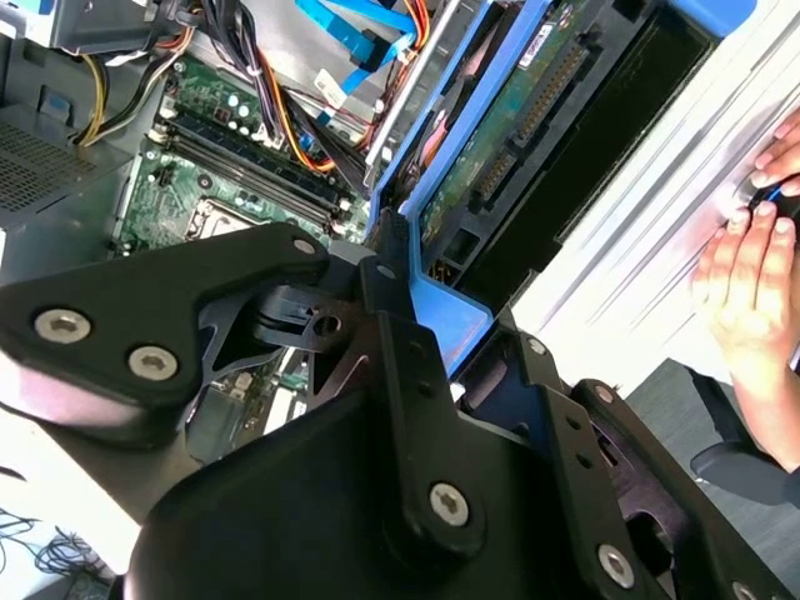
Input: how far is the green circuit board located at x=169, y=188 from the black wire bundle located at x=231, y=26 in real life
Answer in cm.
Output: 16.1
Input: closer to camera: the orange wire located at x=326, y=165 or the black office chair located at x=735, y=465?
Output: orange wire
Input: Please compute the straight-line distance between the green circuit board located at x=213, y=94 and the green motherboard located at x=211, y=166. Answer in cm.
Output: 5.3
